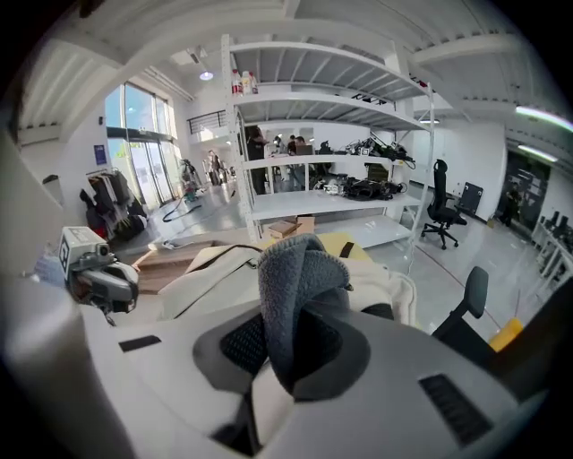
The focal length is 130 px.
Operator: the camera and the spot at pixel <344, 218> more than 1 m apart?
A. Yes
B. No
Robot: A.
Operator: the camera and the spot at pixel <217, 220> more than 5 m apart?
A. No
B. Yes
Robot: A.
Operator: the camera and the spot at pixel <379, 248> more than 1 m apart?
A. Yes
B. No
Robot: A.
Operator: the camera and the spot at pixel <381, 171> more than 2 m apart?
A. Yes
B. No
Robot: A.
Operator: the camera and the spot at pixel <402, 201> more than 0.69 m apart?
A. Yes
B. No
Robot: A.
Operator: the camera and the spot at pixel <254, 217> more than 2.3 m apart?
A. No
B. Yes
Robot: A.
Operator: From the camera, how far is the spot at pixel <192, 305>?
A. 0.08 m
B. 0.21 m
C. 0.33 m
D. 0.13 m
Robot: B.
